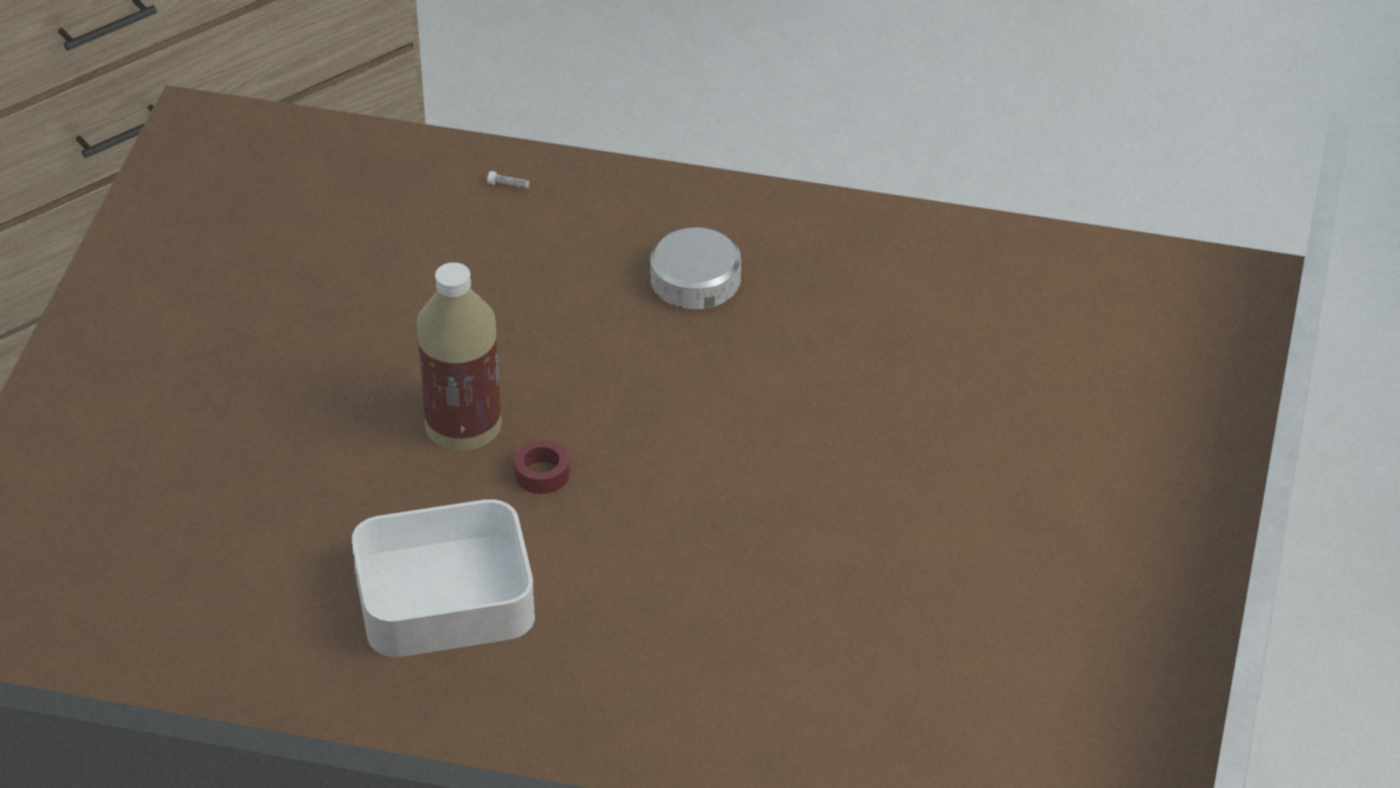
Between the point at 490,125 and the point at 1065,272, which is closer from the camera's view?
the point at 1065,272

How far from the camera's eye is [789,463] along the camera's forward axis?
3.213 metres

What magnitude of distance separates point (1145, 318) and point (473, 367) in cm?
64.7

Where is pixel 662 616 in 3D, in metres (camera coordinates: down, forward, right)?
(0.192, 3.082, -0.032)

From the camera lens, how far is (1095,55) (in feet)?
16.667

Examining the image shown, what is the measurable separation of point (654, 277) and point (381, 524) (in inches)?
16.04

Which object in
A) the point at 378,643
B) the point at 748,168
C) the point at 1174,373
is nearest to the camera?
the point at 378,643

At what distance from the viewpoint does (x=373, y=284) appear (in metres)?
3.386

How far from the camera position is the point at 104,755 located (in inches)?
94.04

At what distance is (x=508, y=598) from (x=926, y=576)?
14.32 inches

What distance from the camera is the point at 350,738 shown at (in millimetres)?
2986

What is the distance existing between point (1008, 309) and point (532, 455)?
0.484m

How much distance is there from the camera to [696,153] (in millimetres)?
4931

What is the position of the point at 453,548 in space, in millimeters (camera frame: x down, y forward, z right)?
(135, 3136, -216)

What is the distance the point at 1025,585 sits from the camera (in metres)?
3.106

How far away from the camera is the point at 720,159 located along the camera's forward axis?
4922 millimetres

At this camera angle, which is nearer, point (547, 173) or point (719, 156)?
point (547, 173)

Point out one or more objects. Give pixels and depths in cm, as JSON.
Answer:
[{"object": "bottle", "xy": [459, 363], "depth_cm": 315.1}]
